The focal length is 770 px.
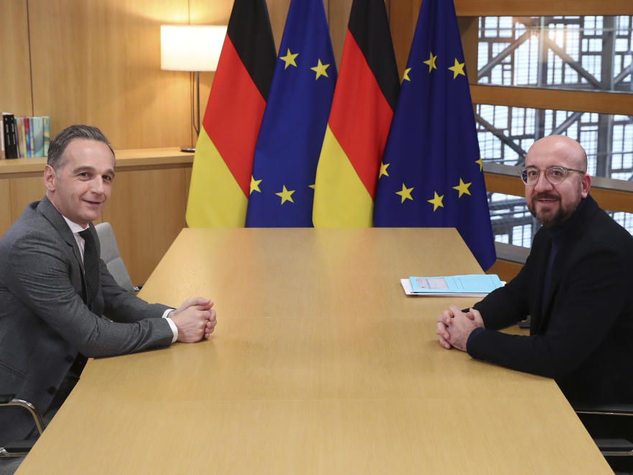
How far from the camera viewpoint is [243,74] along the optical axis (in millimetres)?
4324

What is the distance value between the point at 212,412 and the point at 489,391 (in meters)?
0.63

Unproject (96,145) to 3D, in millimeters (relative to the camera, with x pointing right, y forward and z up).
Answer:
(-607, 2111, 254)

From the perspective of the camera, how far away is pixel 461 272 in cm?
278

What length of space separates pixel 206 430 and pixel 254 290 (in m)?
1.01

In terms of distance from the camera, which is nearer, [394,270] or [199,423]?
[199,423]

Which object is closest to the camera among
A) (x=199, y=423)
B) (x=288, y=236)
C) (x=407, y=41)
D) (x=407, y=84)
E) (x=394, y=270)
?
(x=199, y=423)

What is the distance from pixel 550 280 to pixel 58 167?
54.3 inches

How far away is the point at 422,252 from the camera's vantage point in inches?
121

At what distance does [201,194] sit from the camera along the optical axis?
14.1 feet

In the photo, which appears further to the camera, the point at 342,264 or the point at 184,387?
the point at 342,264

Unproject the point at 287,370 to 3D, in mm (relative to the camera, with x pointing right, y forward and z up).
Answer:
(-71, 1887, -326)

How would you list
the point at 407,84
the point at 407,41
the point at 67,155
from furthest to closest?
the point at 407,41
the point at 407,84
the point at 67,155

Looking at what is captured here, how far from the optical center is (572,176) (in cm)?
205

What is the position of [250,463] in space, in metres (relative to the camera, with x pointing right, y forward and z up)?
(-0.12, 1.44, -0.42)

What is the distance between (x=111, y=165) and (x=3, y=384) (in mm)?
658

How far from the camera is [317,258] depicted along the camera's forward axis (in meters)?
2.97

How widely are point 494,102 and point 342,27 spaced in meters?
1.34

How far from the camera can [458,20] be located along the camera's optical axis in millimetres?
5172

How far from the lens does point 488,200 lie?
520 cm

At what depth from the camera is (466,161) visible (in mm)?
4176

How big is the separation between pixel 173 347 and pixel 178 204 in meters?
2.99

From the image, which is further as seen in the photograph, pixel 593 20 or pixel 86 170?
pixel 593 20
